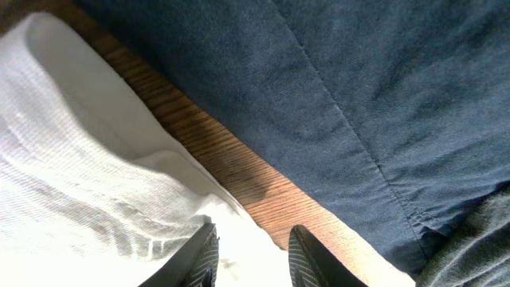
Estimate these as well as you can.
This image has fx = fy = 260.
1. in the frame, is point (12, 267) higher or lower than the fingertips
Point (12, 267) is lower in the frame.
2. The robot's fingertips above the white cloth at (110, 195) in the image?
No.
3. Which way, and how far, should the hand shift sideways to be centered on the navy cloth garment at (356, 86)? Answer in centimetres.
The sideways correction needed to align the end effector with the navy cloth garment at (356, 86) is 2.5 centimetres to the right.
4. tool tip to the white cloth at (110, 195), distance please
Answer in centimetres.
The distance separating the white cloth at (110, 195) from the fingertips is 5.0 centimetres.
